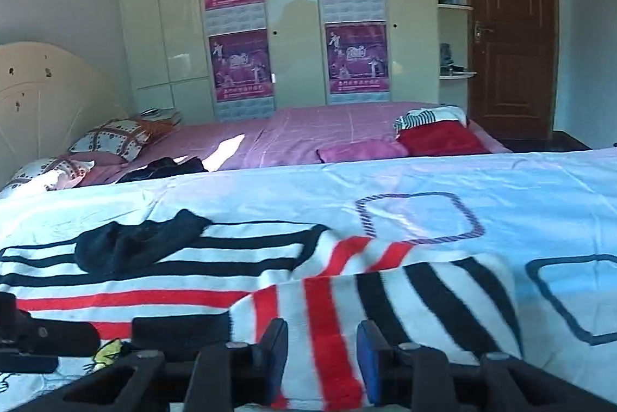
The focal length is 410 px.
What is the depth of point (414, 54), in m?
2.409
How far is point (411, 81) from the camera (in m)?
2.503
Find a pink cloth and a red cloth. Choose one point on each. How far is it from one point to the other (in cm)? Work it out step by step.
Pink cloth: pixel (373, 149), depth ≈ 124.2 cm
Red cloth: pixel (442, 137), depth ≈ 128.6 cm
Difference across the image ≈ 24.7 cm
Depth difference = 128.6 - 124.2 = 4.4 cm
Straight-line distance = √(difference across the image² + depth difference²) = √(24.7² + 4.4²) = 25.1 cm
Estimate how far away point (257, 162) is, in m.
1.296
